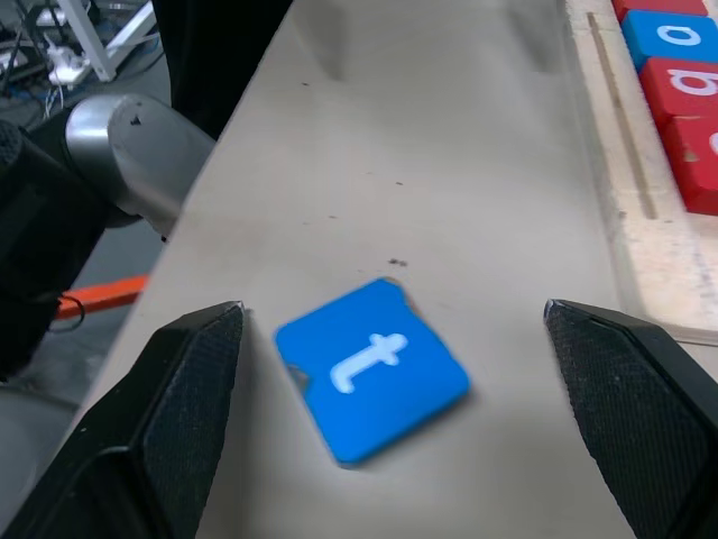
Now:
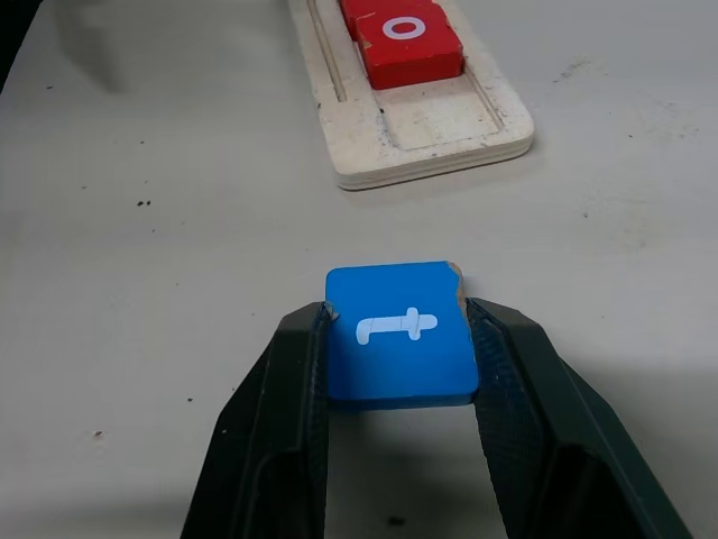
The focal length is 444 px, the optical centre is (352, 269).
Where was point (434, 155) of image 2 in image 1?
out of view
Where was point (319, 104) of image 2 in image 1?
[621, 213]
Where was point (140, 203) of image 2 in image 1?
[393, 261]
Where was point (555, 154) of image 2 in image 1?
out of view
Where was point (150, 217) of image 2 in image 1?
[407, 286]
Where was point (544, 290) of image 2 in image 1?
out of view
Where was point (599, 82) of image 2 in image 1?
out of view
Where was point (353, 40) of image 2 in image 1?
[661, 140]
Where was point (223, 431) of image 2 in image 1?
on the gripper
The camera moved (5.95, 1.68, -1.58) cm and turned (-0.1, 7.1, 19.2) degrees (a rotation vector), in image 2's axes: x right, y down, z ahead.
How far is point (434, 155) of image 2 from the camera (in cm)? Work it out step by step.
In image 1: out of view, so can't triangulate
Estimated depth ≈ 12.4 cm
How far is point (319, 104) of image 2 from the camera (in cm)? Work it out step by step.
In image 1: (621, 213)
Lens distortion: small
Corrected for the turn = (621, 213) rotated by (0.1, -7.1, -19.2) degrees = (521, 144)
Disparity in x = 521 − 319 = 202 px
Pixels from centre = 521 − 352 = 169 px
Depth = (focal length × move right − pixels from centre × move ahead) / disparity = (444 × 5.95 − 169 × (-1.58)) / 202 = (2641.8 − (-267.02)) / 202 = 2908.82 / 202 = 14.4 cm
